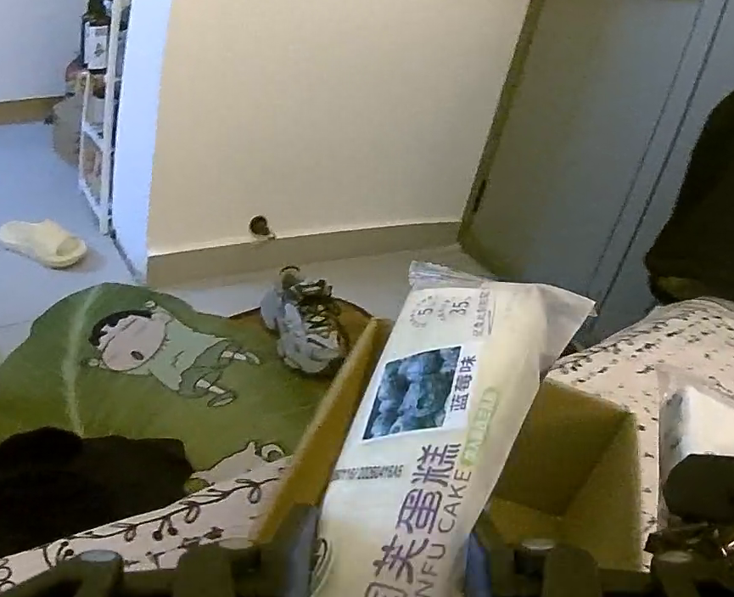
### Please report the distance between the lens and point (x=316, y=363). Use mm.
1108 millimeters

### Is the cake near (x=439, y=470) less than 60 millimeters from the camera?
nope

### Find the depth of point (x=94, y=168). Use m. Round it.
1.43 meters

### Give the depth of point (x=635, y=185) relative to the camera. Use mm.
1320 millimeters

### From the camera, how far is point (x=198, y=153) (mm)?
1198 millimeters

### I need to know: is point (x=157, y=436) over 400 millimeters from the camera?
yep

